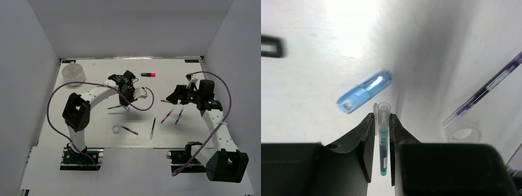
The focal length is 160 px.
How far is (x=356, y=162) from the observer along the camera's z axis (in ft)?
0.217

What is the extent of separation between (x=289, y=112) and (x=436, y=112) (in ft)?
0.755

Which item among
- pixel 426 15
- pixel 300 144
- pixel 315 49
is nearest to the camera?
pixel 300 144

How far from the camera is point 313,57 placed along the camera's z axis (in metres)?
0.208

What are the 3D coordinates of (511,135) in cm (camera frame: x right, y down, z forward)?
(20.5, 5.9, 26.4)

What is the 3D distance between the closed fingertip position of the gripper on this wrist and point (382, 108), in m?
0.014

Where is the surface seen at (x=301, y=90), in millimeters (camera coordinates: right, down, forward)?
(-127, -13, 231)

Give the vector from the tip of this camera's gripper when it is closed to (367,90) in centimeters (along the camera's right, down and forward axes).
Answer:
(-2.2, -2.8, 6.7)

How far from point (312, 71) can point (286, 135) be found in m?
0.133

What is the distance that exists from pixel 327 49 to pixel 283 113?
13.1cm

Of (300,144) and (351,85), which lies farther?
(351,85)

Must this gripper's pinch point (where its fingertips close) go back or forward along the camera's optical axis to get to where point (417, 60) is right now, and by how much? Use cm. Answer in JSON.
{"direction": "forward", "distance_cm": 5.9}

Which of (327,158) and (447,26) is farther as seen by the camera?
(447,26)

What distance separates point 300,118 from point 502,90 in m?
0.308

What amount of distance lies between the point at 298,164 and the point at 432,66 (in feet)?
0.669

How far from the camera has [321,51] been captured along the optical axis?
205 millimetres

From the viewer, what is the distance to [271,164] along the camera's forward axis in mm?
32

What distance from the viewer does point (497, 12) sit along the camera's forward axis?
181 mm

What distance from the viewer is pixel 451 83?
22.3 cm

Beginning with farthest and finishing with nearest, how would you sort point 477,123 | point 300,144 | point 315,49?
1. point 477,123
2. point 315,49
3. point 300,144

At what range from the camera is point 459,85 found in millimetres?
224

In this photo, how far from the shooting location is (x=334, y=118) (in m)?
0.253

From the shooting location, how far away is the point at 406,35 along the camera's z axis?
0.637 feet

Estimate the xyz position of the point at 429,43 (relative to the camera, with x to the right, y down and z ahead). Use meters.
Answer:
(0.051, -0.070, 0.198)

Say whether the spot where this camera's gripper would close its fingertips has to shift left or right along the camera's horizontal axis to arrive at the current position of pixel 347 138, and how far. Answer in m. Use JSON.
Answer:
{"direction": "left", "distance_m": 0.017}

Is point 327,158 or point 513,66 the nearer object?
point 327,158

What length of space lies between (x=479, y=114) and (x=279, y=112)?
0.312 metres
